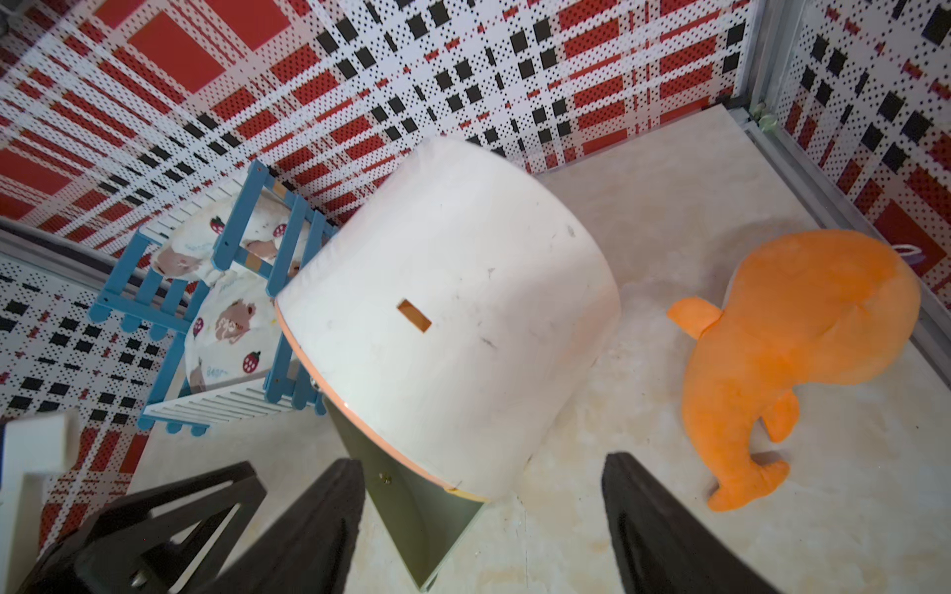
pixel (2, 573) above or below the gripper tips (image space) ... below
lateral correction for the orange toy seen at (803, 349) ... right
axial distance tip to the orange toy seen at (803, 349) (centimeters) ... 14.1
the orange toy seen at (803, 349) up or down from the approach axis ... down
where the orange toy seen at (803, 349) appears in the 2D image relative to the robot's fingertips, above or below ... above
